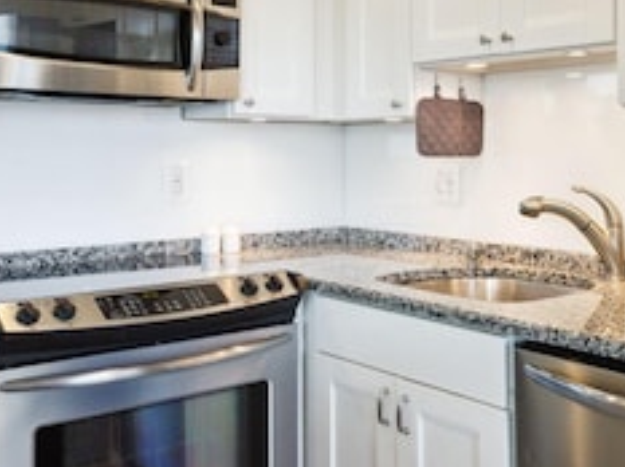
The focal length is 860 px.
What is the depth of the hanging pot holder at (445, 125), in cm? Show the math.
Edges: (437, 83), (437, 158)
Real size ≈ 23.0 cm
Size in the image = 158 − 83 = 75 px
Distance = focal length × real size ÷ size in the image = 860 × 23.0 ÷ 75 = 263.7 cm
